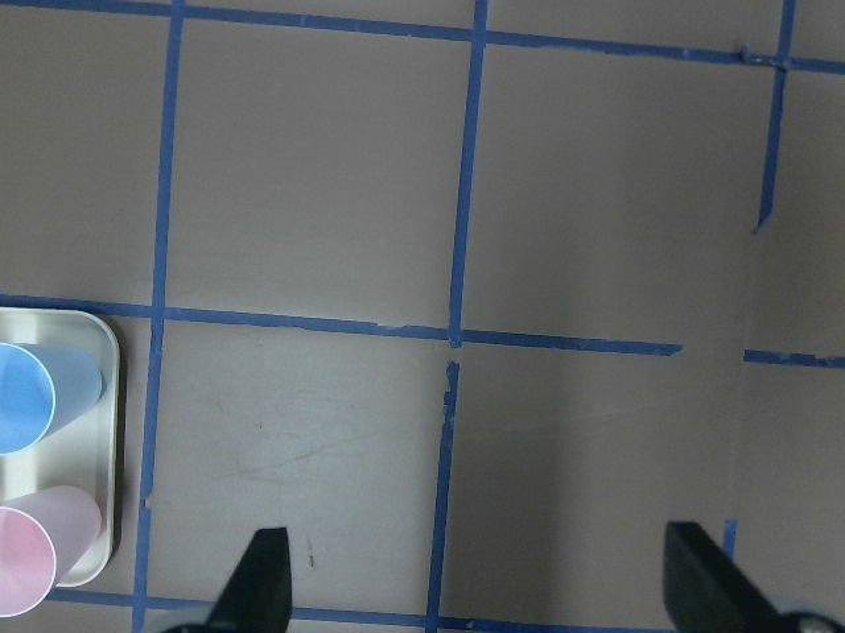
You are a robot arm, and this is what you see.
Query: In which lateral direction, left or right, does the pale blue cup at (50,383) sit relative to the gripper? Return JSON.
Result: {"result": "left"}
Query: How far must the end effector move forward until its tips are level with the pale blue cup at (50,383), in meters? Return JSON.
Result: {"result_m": 0.248}
